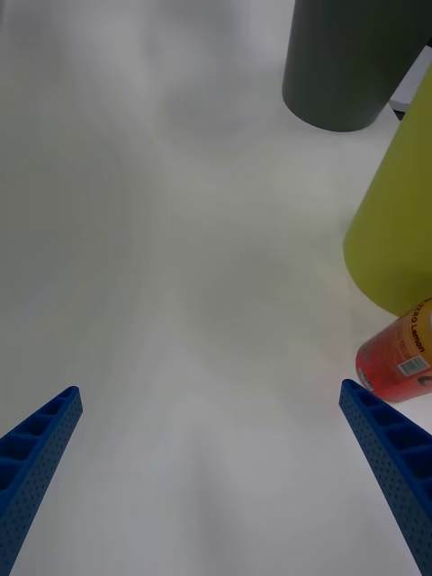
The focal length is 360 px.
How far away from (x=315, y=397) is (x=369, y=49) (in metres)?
0.404

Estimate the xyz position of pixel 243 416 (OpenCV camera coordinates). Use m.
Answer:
(0.029, 0.119, 0.334)

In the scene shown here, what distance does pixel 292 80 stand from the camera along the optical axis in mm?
513

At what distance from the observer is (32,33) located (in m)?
0.561

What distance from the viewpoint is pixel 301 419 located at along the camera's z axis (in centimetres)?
33.6

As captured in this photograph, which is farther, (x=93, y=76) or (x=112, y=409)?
(x=93, y=76)

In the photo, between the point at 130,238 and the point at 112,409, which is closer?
the point at 112,409

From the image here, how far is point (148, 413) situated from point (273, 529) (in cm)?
14.4

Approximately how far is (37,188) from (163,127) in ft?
0.644

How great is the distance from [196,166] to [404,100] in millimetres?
393

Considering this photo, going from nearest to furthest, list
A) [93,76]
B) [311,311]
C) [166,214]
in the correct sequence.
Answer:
[311,311] → [166,214] → [93,76]

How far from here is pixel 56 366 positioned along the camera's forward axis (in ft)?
1.093

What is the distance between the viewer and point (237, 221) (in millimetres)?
442

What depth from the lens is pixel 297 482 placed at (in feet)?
1.020

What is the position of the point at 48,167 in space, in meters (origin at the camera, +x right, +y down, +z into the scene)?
(-0.208, -0.156, 0.444)

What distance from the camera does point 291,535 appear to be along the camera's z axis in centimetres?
29.2

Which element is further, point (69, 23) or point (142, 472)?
point (69, 23)

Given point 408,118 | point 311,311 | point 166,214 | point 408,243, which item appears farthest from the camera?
point 166,214

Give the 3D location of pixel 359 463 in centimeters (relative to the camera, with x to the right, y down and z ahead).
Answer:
(13.5, 15.8, 32.1)

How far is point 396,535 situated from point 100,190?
465 mm

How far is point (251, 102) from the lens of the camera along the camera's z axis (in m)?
0.553

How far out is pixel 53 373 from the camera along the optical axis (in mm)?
330

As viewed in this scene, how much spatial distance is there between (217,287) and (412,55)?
37.7 cm
